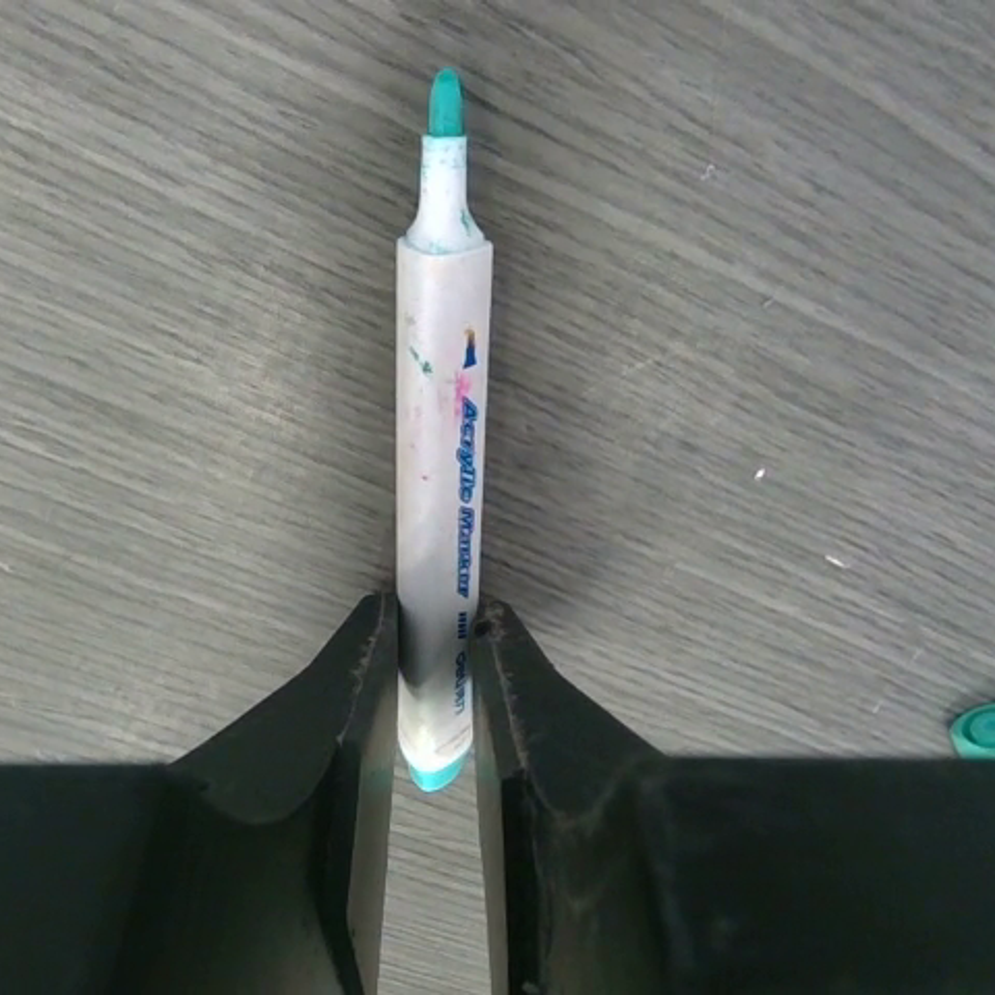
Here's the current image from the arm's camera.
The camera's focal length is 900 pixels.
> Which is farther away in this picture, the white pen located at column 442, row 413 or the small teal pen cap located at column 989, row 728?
the small teal pen cap
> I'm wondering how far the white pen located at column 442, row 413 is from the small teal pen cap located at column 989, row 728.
5 in
